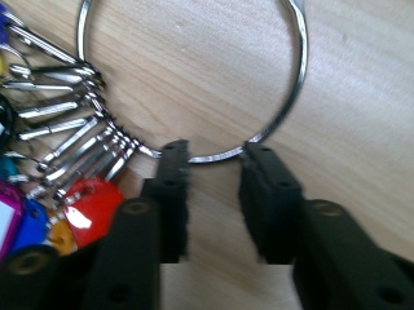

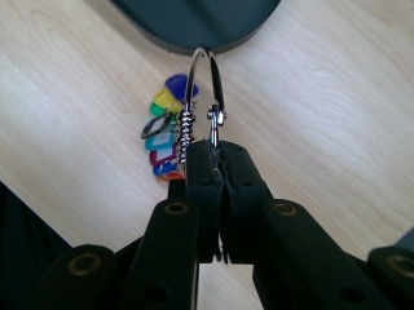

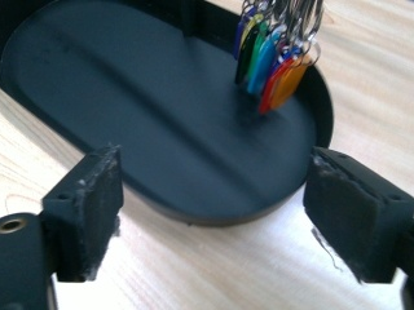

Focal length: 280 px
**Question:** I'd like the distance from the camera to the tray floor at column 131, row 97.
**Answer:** 22.5 centimetres.

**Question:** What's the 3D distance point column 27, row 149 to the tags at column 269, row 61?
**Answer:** 18.8 centimetres.

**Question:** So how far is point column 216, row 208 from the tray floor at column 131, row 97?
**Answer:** 11.3 centimetres.

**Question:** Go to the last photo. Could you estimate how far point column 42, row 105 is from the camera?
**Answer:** 22.3 centimetres.

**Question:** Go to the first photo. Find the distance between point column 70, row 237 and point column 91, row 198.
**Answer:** 1.8 centimetres.

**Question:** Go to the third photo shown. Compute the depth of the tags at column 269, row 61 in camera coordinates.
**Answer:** 18.6 centimetres.

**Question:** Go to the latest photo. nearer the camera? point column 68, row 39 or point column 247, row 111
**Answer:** Point column 247, row 111.

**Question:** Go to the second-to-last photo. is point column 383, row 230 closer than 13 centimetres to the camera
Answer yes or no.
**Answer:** No.

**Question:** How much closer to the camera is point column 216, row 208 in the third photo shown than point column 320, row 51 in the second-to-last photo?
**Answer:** 8.0 centimetres.

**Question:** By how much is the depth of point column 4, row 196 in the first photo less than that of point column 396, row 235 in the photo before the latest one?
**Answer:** 18.7 centimetres.

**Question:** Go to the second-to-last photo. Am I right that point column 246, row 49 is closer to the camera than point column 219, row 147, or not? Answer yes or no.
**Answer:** No.

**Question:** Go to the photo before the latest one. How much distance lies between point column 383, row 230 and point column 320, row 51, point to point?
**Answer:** 18.8 centimetres.

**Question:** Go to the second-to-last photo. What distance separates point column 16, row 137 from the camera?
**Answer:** 25.7 centimetres.

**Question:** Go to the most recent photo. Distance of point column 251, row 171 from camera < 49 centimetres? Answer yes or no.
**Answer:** Yes.

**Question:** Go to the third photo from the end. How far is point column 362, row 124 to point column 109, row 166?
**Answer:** 10.1 centimetres.

